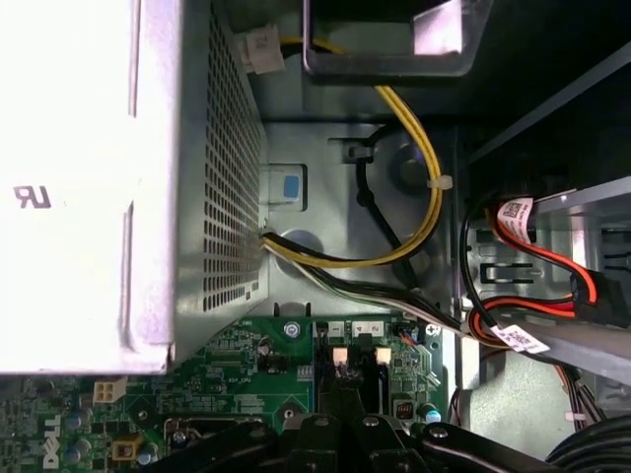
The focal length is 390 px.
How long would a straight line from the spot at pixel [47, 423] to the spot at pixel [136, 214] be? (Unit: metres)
0.198
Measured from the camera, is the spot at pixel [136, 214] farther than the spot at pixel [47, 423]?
No
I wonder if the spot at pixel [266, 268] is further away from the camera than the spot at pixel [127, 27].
Yes
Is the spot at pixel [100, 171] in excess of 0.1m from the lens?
No
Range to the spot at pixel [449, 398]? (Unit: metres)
0.212
